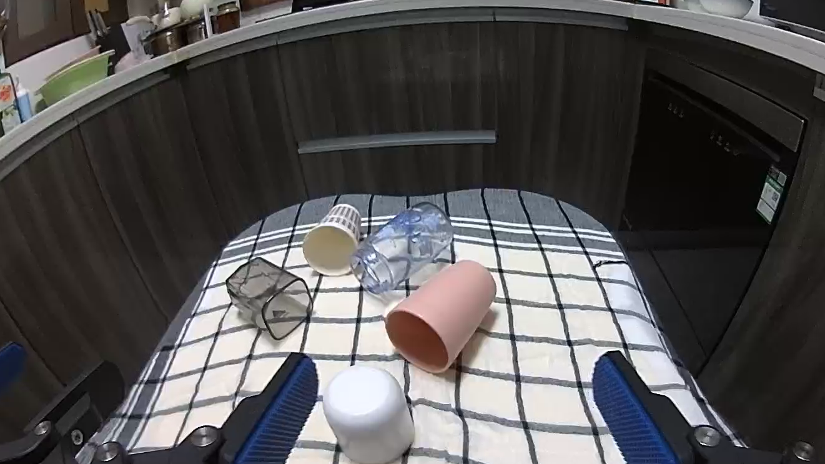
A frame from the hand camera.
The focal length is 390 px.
### How far does the pink cup at (x=436, y=320) extend at its longest? Round it.
Around 0.12 m

### Give me the width of the pink cup at (x=436, y=320), please. Round it.
Around 0.06 m

### Measure the white cup at (x=367, y=413) to the pink cup at (x=436, y=320), straight line. Round it.
Around 0.10 m

